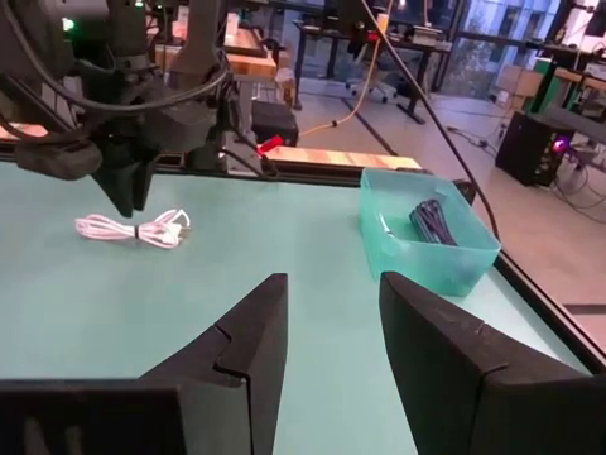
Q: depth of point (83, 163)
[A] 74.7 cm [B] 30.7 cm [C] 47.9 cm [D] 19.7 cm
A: [B] 30.7 cm
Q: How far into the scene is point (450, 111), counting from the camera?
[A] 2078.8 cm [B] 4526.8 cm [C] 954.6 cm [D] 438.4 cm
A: [D] 438.4 cm
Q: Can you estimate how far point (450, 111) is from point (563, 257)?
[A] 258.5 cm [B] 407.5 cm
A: [A] 258.5 cm
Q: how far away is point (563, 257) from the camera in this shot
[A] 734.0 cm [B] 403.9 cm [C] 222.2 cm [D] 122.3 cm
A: [C] 222.2 cm
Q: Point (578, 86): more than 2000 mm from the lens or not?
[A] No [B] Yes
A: [B] Yes
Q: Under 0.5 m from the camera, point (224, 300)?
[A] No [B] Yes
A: [B] Yes
